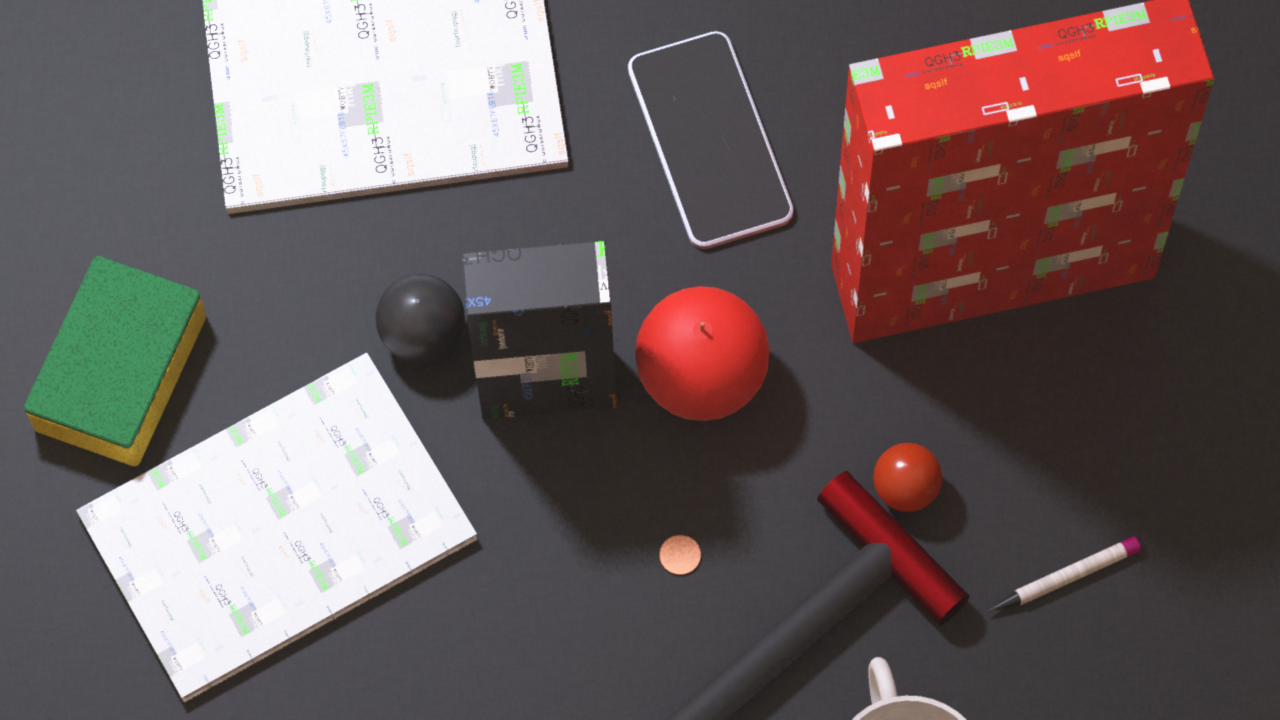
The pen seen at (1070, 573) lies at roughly two hundred twenty-three centimetres from the camera.
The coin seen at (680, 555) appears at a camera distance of two hundred twenty-five centimetres.
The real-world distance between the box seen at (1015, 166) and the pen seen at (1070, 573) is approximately twenty-eight centimetres.
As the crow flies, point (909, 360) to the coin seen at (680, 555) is twenty centimetres.
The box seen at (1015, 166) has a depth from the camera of two hundred ten centimetres.
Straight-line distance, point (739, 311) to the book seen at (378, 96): thirty centimetres.
